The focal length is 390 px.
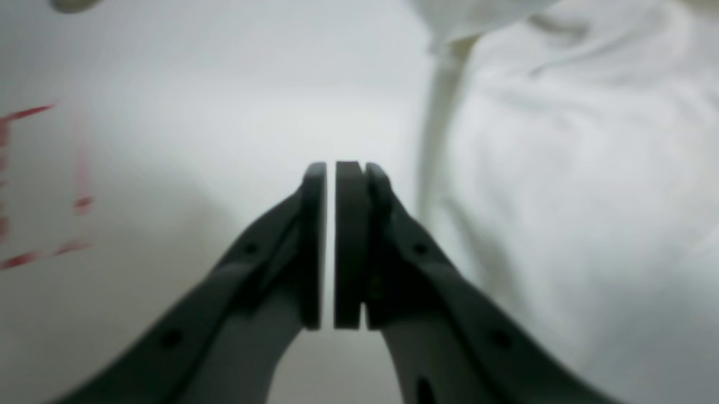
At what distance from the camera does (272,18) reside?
1.139ft

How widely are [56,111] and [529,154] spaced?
396 mm

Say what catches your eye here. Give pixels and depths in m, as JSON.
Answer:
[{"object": "t-shirt", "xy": [592, 178], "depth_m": 0.257}]

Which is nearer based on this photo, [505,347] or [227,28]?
[505,347]

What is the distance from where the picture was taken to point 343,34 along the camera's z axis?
0.328 meters

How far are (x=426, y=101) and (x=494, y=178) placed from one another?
0.077 metres

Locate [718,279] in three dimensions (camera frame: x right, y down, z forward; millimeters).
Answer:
(207, 45, 230)

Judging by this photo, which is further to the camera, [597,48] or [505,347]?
[597,48]

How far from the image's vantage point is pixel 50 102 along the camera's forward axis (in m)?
0.341

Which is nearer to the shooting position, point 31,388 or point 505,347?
point 505,347

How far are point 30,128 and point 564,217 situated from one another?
1.436ft

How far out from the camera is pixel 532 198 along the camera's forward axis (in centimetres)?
25.5

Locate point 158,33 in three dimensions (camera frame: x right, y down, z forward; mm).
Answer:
(-189, -158, 357)

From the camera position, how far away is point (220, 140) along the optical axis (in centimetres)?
30.6

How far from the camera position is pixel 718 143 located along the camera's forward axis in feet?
0.854

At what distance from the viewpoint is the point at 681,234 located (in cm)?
24.2

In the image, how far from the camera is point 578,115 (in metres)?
0.274

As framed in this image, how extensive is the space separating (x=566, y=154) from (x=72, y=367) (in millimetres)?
363
